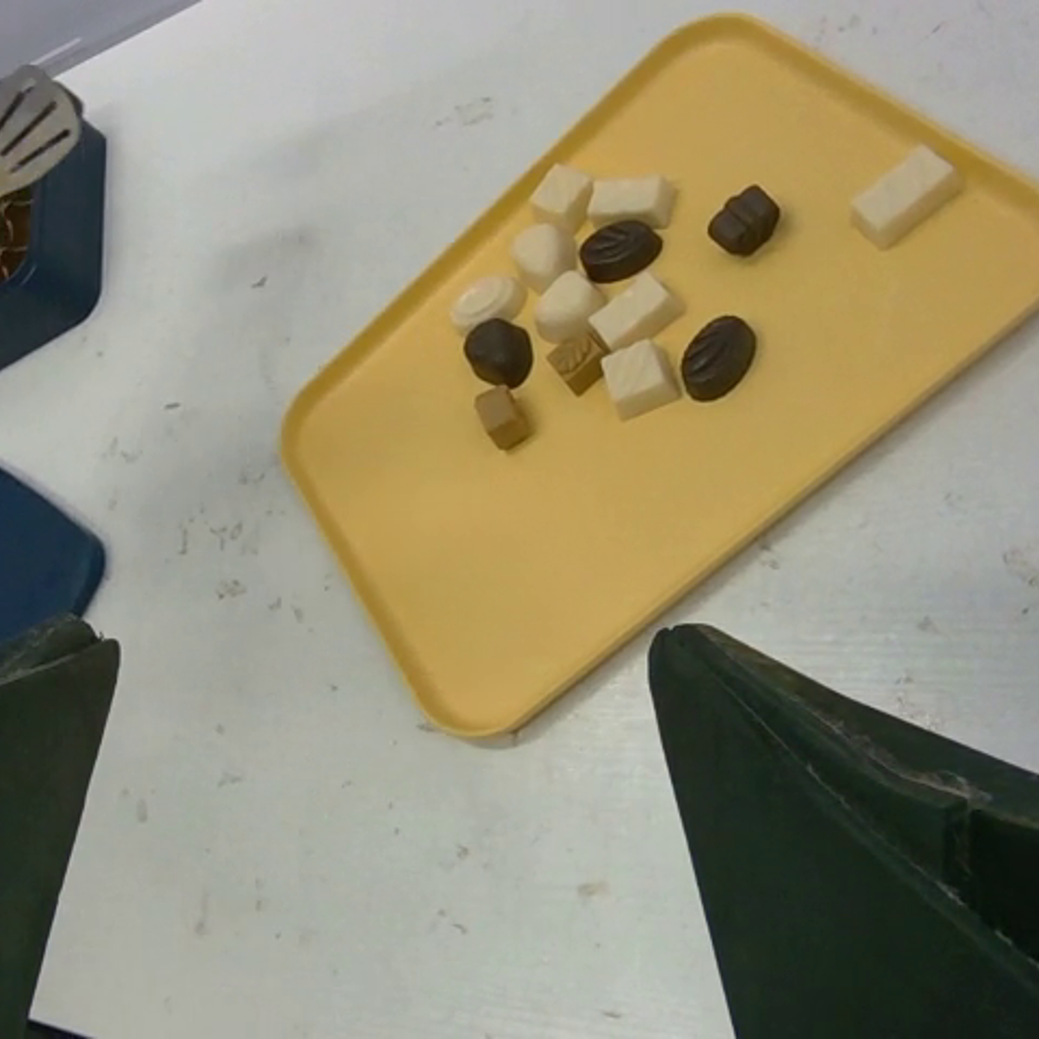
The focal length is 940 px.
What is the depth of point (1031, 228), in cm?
33.8
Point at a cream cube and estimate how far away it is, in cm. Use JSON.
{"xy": [641, 308], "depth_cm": 40.1}
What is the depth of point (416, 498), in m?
0.452
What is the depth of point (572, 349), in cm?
41.6
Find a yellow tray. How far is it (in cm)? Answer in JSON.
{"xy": [520, 553], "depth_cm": 41.2}
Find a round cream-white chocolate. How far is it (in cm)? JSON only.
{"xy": [488, 301], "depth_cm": 45.1}
